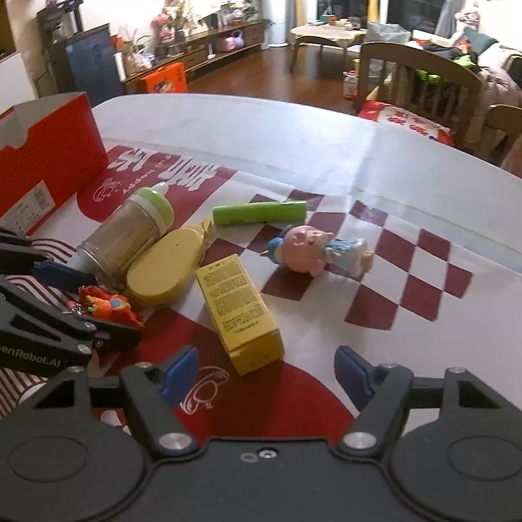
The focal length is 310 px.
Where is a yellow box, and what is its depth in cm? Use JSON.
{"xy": [240, 309], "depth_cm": 17.3}
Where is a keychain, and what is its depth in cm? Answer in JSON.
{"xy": [105, 307], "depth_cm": 19.0}
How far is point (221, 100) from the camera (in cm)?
46.1
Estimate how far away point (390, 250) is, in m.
0.236
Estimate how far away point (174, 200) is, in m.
0.292
